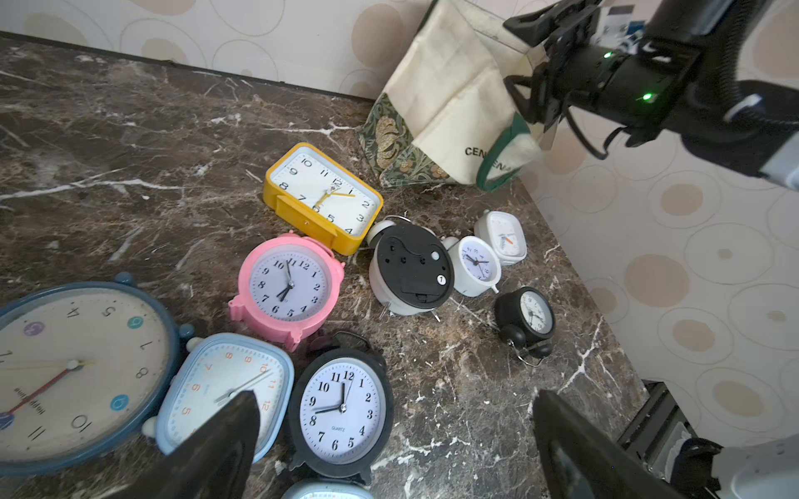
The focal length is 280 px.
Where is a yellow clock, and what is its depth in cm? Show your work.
Pixel: (314, 194)
Edge pixels: (273, 165), (368, 229)
Apparent size = √((368 - 273)² + (229 - 165)²) = 115 px
Actual size ≈ 14.5 cm
Depth = focal length · actual size / apparent size = 280 · 14.5 / 115 = 35.3 cm
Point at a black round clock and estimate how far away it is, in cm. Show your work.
Pixel: (339, 414)
Edge pixels: (289, 402), (392, 423)
Apparent size = √((392 - 289)² + (423 - 402)²) = 105 px
Actual size ≈ 10.5 cm
Depth = focal length · actual size / apparent size = 280 · 10.5 / 105 = 28.0 cm
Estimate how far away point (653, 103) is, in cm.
25.5
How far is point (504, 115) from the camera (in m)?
0.394
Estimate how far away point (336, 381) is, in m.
0.288
